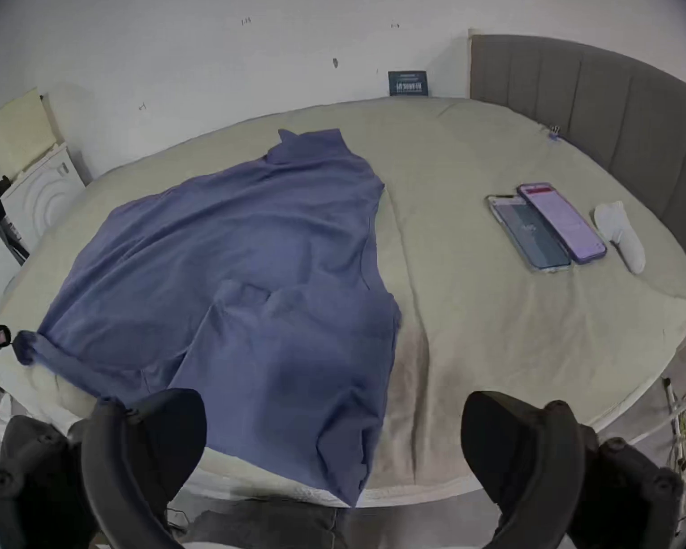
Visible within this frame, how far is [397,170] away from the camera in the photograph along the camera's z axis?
15.41 inches

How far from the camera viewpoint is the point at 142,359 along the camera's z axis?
0.200 metres

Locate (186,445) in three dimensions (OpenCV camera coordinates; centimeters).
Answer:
(-5.5, 6.1, 6.5)

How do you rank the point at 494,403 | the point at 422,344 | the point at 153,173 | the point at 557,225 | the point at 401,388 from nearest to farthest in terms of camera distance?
the point at 494,403 → the point at 401,388 → the point at 422,344 → the point at 557,225 → the point at 153,173

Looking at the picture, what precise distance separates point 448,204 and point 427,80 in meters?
0.981

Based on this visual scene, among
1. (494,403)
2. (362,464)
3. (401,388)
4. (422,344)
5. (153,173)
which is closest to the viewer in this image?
(494,403)

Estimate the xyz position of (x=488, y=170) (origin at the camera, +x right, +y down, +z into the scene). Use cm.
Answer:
(25.2, -17.9, 37.2)

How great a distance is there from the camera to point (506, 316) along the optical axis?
208 millimetres

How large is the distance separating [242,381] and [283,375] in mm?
35

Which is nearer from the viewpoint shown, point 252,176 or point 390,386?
point 390,386

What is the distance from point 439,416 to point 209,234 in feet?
1.158

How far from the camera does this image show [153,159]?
839mm

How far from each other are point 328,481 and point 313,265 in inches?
7.81

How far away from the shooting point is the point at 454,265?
0.254m

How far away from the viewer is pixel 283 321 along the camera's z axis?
21.1 cm

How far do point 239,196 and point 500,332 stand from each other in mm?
399

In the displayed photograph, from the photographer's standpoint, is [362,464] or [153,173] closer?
[362,464]

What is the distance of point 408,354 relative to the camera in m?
0.200

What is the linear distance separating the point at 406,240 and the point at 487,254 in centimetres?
9.5

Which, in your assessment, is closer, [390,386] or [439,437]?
[439,437]

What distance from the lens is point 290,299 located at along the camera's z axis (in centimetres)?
22.9

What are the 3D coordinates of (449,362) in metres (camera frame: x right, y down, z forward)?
(0.087, 0.072, 0.191)

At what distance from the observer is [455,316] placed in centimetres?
21.7
